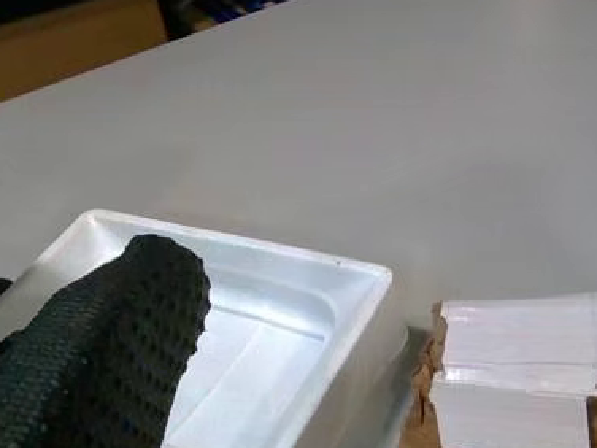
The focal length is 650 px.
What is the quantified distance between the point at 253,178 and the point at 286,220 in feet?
0.167

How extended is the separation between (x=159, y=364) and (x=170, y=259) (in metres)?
0.014

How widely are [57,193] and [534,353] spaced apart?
290mm

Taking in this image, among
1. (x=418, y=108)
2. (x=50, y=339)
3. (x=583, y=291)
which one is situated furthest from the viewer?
(x=418, y=108)

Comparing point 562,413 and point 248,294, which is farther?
point 248,294

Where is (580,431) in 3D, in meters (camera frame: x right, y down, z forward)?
(0.076, 0.057, 0.169)

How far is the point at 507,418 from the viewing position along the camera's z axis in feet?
0.576

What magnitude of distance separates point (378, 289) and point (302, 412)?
0.051 meters

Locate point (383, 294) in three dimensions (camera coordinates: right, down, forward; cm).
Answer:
(2.8, 2.3, 20.9)

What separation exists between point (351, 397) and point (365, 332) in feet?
0.067

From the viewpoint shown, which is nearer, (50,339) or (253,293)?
(50,339)

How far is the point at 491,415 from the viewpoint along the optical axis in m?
0.178

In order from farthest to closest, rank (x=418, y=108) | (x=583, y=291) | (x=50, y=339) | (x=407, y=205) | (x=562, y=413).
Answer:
(x=418, y=108)
(x=407, y=205)
(x=583, y=291)
(x=562, y=413)
(x=50, y=339)

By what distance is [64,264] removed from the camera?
296mm

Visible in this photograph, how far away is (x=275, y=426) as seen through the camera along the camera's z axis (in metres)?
0.206

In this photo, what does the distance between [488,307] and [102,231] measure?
18.1 centimetres

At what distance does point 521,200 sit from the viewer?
28.7cm

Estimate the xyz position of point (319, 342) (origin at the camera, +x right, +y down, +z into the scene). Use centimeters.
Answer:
(0.8, 4.3, 23.7)

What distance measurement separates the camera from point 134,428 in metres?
0.077

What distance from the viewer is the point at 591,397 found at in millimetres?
181

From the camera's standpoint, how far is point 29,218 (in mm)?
365

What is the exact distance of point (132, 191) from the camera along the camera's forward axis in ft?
1.210
